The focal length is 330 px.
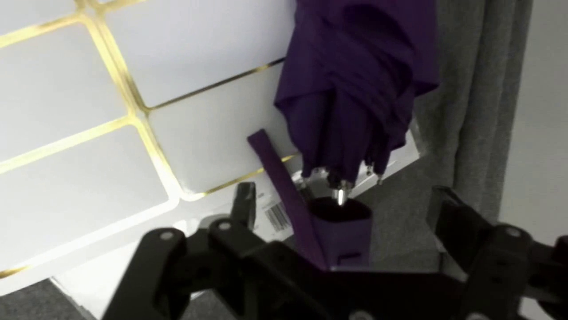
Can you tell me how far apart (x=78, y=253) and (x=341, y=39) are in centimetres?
17.5

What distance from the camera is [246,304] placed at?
0.099m

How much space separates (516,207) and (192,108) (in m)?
0.234

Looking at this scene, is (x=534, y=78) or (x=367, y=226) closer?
(x=367, y=226)

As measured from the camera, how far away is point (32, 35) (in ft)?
0.483

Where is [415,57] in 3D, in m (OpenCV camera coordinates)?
(0.053, -0.042, 0.132)

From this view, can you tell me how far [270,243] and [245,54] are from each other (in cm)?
11.1

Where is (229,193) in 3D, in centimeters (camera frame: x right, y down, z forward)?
(-3.2, 1.8, 19.1)

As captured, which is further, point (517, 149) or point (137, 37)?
point (517, 149)

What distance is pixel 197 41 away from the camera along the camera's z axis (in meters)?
0.164

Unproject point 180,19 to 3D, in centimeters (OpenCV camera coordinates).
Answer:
(-5.1, -7.0, 15.9)

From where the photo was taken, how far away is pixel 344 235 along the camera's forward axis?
0.547 ft

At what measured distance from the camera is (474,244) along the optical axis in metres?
0.124

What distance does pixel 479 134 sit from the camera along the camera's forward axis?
0.209 m

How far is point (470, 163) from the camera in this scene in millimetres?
216

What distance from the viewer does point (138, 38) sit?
157mm

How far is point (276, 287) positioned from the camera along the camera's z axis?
83 millimetres

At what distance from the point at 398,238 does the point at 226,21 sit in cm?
18.0

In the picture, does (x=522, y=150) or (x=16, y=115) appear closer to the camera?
(x=16, y=115)

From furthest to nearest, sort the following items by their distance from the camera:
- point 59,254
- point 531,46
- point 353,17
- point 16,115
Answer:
point 531,46 → point 59,254 → point 16,115 → point 353,17

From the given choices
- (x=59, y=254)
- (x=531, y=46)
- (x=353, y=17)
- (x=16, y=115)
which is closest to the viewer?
(x=353, y=17)

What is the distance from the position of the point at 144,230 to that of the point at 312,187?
10.0 centimetres

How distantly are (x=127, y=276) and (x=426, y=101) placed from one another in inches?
7.46
